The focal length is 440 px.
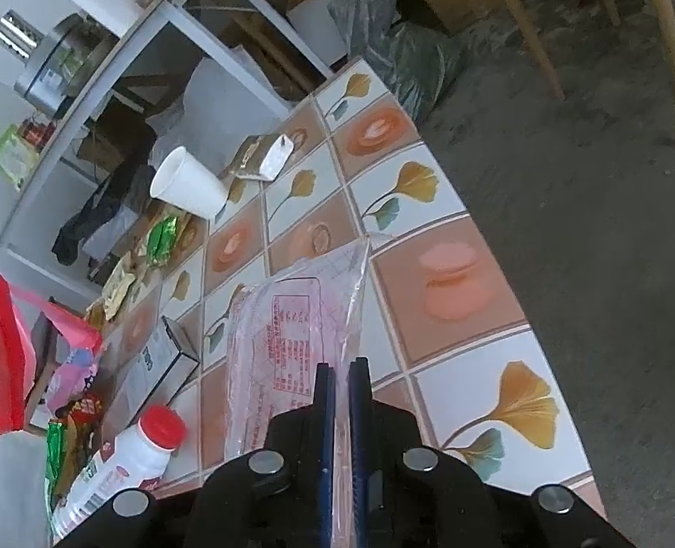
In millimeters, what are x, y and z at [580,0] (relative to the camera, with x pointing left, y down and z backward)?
(-705, -790, -938)

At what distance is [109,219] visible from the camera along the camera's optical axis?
52.97 inches

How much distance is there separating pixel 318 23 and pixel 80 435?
4.849 ft

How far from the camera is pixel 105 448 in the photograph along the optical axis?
324 millimetres

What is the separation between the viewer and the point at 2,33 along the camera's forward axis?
78.5 cm

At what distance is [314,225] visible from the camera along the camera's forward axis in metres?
0.384

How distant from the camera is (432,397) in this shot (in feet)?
0.752

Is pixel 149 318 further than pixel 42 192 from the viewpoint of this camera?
No

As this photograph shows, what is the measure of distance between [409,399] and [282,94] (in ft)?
4.802

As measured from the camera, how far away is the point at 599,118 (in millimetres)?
771

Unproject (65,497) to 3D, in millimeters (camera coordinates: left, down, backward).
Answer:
(263, 218, -323)

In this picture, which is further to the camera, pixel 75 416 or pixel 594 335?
pixel 594 335

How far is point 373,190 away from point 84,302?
1.568m

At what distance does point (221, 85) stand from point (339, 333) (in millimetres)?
1528

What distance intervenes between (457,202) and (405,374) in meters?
0.133

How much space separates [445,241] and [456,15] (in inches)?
49.61

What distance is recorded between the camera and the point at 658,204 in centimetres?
61.5

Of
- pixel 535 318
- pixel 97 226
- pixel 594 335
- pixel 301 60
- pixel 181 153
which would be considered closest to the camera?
pixel 181 153

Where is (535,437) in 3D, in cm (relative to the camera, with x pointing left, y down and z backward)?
(-10.0, 8.3, -19.5)

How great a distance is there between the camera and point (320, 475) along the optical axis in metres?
0.078

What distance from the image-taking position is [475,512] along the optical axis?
6.2cm

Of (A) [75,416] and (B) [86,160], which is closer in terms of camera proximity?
(A) [75,416]

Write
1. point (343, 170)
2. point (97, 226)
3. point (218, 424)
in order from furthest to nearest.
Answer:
point (97, 226) → point (343, 170) → point (218, 424)
